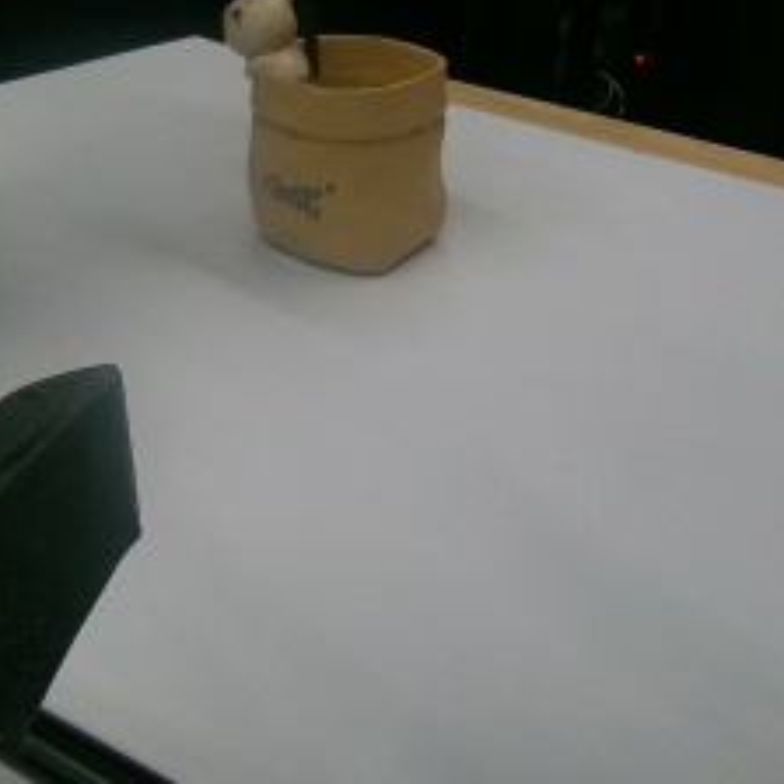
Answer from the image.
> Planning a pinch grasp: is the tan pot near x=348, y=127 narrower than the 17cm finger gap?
yep
